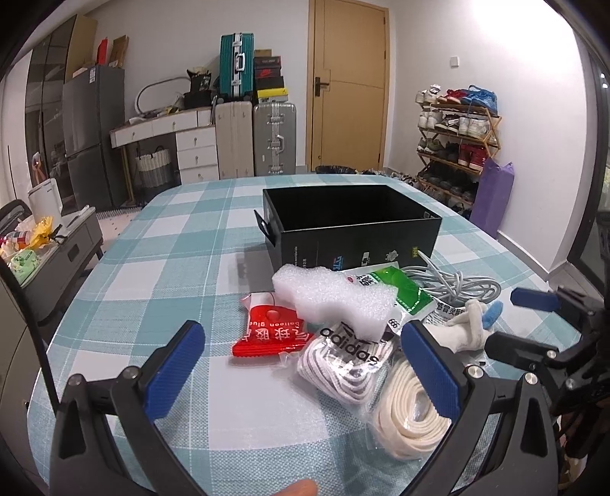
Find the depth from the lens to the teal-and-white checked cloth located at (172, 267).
The teal-and-white checked cloth located at (172, 267) lies at roughly 10.1 inches from the camera.
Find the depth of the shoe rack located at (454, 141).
The shoe rack located at (454, 141) lies at roughly 54.1 inches from the camera.
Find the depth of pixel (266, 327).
Pixel (266, 327) lies at roughly 6.4 inches from the camera.
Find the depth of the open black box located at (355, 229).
The open black box located at (355, 229) lies at roughly 7.7 inches from the camera.
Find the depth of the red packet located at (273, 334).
The red packet located at (273, 334) lies at roughly 6.2 inches from the camera.
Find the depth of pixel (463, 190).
Pixel (463, 190) lies at roughly 51.3 inches from the camera.
